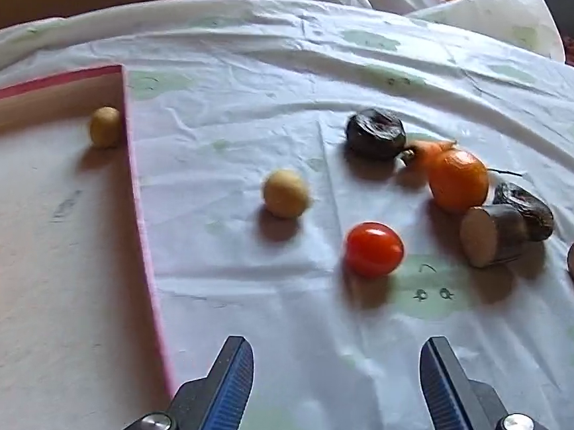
(1) In standard image pixel coordinates, would the check x(the orange at (456, 173)) > x(the small tan fruit at (287, 197)) pass?
Solution: Yes
(2) If this photo were mirrored left-to-right, would the small tan fruit at (287, 197) appear on the right or left of the orange at (456, 173)?
Solution: Right
